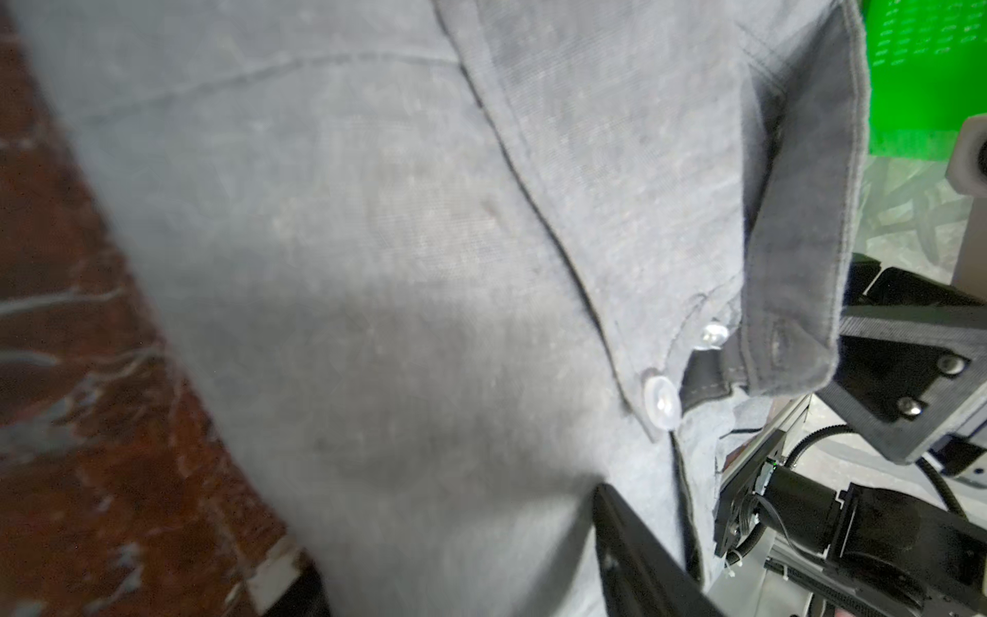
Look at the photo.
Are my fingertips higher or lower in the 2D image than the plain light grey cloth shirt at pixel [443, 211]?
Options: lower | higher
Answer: lower
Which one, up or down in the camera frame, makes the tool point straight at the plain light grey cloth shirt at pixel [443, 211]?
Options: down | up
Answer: up
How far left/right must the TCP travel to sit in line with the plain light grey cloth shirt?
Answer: left 0.8 centimetres
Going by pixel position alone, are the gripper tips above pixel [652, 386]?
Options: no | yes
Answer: no
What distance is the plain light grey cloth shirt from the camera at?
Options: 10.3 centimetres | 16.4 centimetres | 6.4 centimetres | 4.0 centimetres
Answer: 6.4 centimetres
